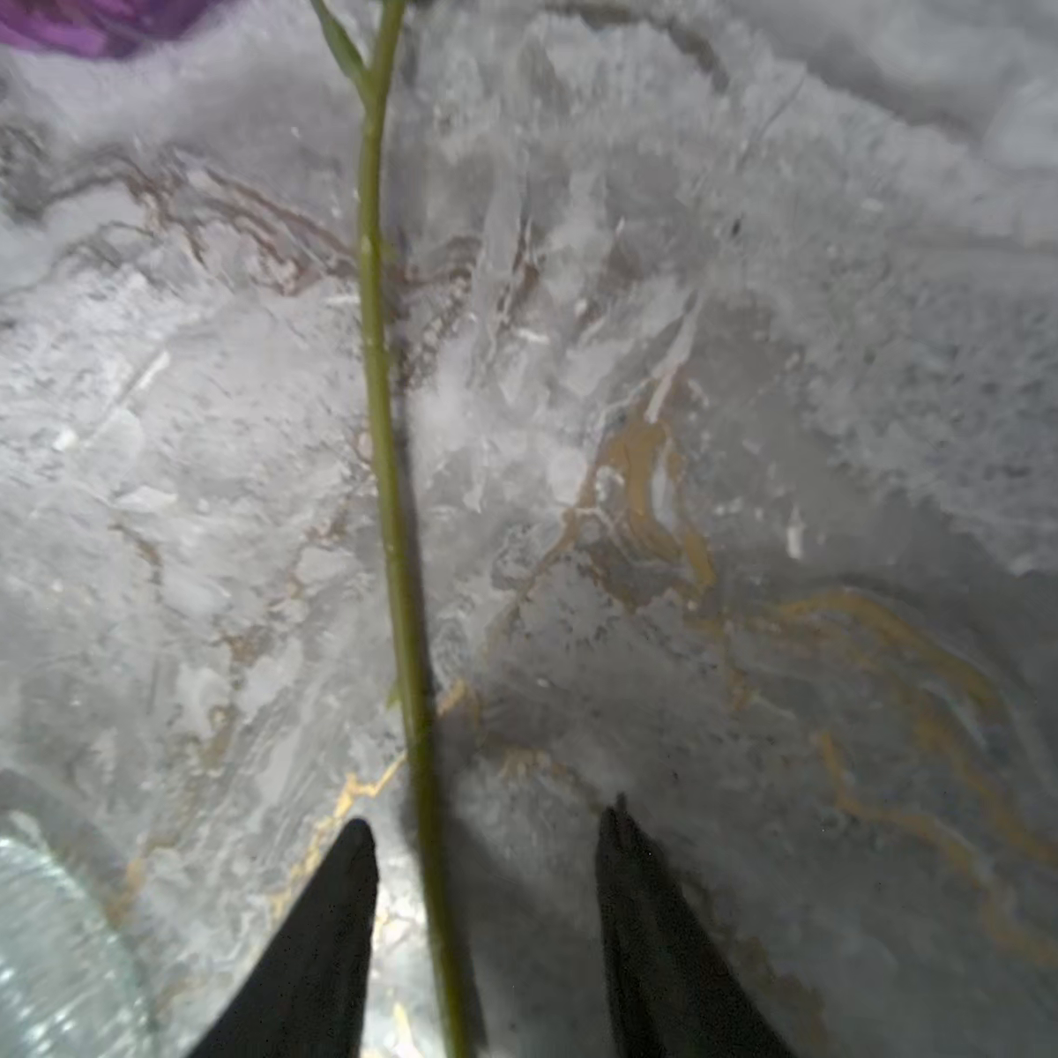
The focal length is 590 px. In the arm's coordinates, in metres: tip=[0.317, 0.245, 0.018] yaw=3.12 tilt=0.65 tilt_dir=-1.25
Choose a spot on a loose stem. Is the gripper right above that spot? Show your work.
Loose stem: pixel (390, 477)
Spot straight below the gripper: (492, 831)
Offset right in the picture ≈ -0.018 m
Offset up in the picture ≈ 0.059 m
Picture right, in the arm's axes = (cos(yaw), sin(yaw)) = (cos(3.12), sin(3.12)) = (-1.000, 0.022)
Picture up, in the arm's axes = (-sin(yaw), cos(yaw)) = (-0.022, -1.000)
Move = offset right × picture right + offset up × picture up = -0.018 × (-1.000, 0.022) + 0.059 × (-0.022, -1.000) = (0.017, -0.059) m
Target = tip + move = (0.317, 0.245) + (0.017, -0.059) = (0.334, 0.186) m
Distance to move = √(0.017² + (-0.059)²) = 0.061 m
Lined up (within 0.02 m)? 0.061 ≥ 0.02, so no
